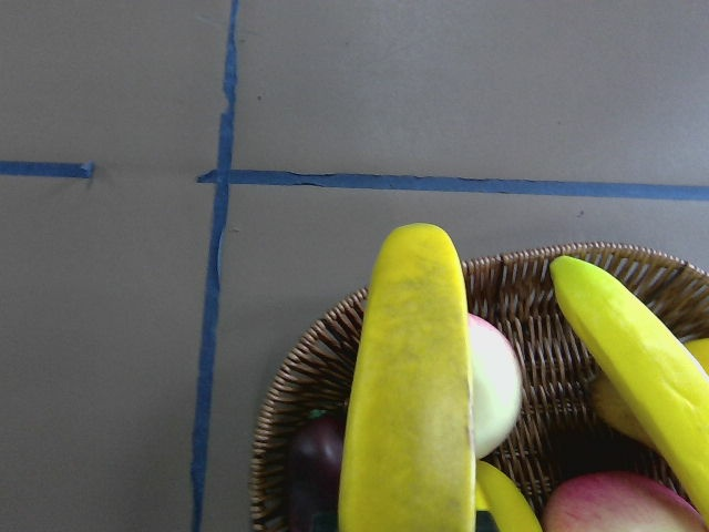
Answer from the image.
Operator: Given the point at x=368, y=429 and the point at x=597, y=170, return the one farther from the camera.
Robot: the point at x=597, y=170
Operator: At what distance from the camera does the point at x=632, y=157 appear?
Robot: 35.2 cm
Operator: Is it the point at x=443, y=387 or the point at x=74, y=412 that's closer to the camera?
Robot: the point at x=443, y=387
